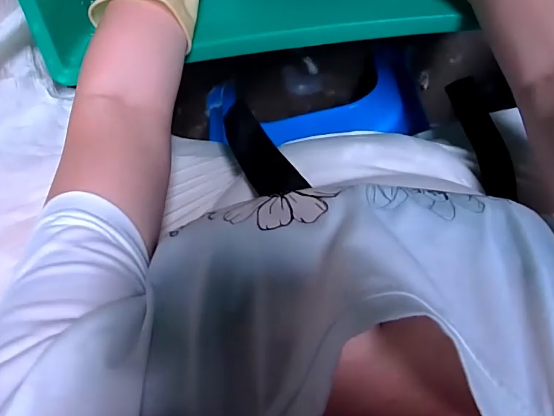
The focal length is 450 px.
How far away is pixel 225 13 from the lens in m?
0.414

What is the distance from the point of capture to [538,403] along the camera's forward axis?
0.146m

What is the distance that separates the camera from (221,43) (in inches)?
15.18

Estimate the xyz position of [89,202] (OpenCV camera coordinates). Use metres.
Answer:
(-0.103, -0.002, 0.231)

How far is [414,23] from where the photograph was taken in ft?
1.199

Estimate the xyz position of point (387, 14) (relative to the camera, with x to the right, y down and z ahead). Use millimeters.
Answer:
(103, -175, 372)

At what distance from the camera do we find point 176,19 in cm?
32.8

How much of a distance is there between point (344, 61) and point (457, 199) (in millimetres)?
432

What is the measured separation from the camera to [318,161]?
321 millimetres

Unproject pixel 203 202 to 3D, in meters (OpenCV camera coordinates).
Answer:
(-0.060, -0.005, 0.362)

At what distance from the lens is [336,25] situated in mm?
376

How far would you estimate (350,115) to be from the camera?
546mm

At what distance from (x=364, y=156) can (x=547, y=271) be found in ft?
0.562

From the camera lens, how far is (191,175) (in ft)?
1.253
